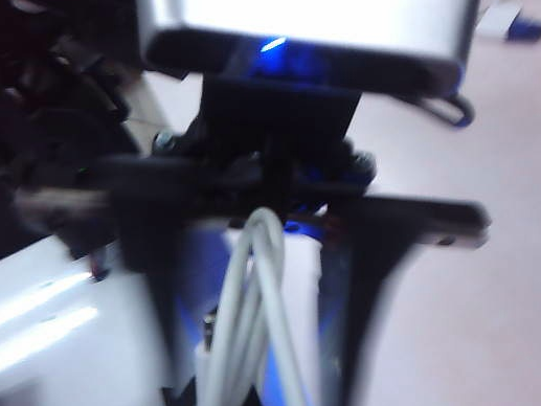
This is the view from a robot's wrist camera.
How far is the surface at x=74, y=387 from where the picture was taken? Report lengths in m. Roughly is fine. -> 0.48
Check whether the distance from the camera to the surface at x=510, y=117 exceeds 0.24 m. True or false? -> True
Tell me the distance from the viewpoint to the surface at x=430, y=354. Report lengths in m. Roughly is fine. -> 0.40
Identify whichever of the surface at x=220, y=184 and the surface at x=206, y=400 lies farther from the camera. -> surface at x=220, y=184
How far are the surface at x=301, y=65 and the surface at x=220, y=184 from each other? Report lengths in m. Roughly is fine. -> 0.06
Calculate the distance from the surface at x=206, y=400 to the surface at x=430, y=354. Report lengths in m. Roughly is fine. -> 0.36
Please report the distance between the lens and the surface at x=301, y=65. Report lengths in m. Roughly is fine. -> 0.10
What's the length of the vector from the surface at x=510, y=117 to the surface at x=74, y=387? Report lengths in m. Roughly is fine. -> 0.54
